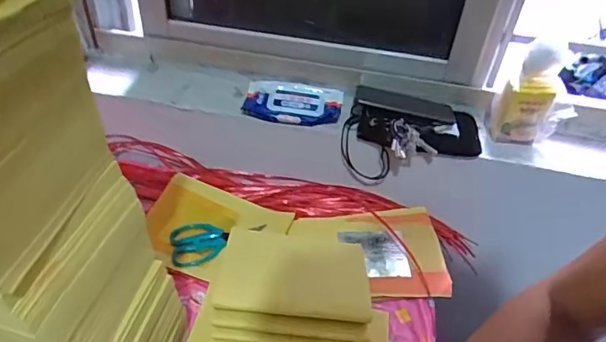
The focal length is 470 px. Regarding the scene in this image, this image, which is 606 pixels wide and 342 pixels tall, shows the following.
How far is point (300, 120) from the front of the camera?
80.6 centimetres

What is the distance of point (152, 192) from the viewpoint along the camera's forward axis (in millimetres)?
862

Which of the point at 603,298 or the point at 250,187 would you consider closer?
the point at 603,298

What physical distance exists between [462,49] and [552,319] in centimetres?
52.2

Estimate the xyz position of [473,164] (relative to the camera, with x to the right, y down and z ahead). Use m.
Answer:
(0.273, -0.010, 0.750)

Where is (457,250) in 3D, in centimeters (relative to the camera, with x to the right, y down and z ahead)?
(27.7, 14.1, 83.9)

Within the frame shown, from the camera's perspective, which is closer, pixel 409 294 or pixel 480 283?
pixel 409 294

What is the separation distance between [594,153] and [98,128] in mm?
752

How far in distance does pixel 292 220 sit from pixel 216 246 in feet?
0.448

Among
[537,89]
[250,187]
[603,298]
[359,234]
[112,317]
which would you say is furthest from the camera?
[250,187]

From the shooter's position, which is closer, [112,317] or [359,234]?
[112,317]

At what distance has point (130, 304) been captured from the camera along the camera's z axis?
49.7cm

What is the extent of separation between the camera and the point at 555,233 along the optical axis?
822 millimetres

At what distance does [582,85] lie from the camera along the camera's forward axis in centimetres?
160.1

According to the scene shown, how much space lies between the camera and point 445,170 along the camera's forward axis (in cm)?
77.0

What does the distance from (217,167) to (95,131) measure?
1.621ft

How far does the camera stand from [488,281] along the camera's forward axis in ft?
2.811

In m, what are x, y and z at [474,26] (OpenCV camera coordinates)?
(0.265, -0.224, 0.727)

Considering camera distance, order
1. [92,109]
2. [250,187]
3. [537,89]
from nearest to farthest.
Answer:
[92,109] < [537,89] < [250,187]

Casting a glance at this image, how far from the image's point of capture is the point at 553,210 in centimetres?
79.7

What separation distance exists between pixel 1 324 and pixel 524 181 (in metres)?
0.727

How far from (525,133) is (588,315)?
456mm

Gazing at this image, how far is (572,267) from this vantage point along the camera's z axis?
1.202ft
